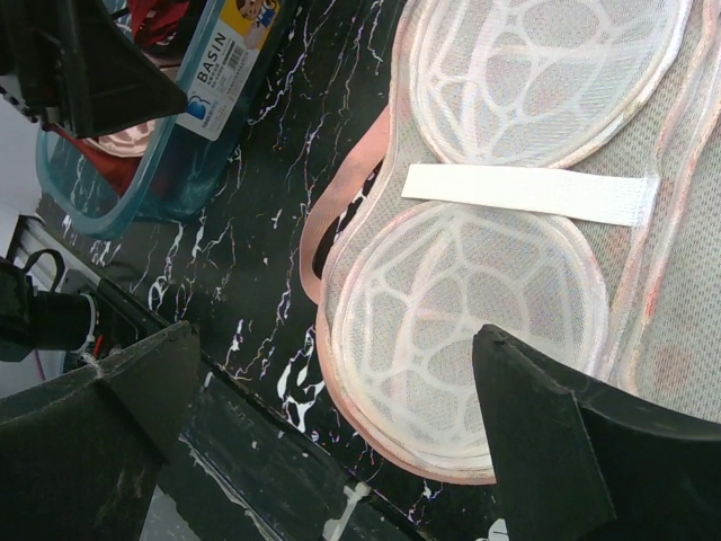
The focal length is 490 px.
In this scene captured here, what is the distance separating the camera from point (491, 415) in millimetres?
128

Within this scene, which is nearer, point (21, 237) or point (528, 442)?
point (528, 442)

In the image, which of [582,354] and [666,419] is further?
[582,354]

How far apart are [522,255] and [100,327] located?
456 millimetres

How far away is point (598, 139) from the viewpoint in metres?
0.234

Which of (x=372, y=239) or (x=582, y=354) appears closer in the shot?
(x=582, y=354)

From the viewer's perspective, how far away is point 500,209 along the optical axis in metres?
0.267

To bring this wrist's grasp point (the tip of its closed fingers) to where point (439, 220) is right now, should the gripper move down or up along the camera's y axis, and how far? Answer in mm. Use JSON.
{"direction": "up", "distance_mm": 49}

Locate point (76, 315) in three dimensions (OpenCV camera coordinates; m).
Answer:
(-0.298, 0.047, 0.506)

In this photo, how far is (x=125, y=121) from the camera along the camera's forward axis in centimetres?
30.4

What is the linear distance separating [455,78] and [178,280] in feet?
1.014

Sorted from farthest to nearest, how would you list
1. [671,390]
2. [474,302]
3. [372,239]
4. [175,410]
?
[372,239]
[474,302]
[671,390]
[175,410]

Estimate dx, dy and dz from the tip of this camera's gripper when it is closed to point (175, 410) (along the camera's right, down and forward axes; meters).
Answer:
(-0.041, 0.018, -0.020)

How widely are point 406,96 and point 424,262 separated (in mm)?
109

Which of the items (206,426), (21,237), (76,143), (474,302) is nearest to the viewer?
(474,302)

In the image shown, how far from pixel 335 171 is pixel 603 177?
0.190m

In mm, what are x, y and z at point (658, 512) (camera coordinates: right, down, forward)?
(37, 30, 60)

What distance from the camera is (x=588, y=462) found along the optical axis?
7.7 centimetres

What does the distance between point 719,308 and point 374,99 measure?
0.246 m

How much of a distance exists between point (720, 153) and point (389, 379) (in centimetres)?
19.8

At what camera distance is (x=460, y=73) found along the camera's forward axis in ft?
0.991

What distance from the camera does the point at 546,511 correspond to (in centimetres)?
9.3

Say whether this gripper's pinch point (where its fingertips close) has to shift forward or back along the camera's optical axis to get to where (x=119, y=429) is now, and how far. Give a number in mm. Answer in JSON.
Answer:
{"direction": "back", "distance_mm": 51}

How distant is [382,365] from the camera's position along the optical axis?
28.7 centimetres

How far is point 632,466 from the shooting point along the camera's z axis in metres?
0.065

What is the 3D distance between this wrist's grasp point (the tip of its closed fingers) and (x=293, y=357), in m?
0.217

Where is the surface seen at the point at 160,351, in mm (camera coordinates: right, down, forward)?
(-50, 20, 120)
